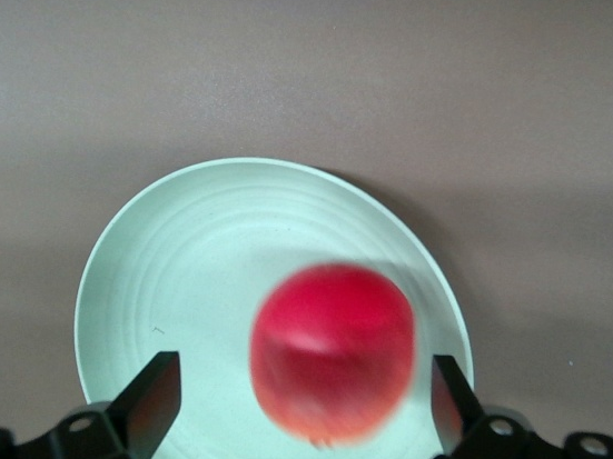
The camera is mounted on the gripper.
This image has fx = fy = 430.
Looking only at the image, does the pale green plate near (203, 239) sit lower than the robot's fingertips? no
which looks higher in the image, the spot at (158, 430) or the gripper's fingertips the gripper's fingertips
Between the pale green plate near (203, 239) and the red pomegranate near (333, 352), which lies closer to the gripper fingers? the red pomegranate
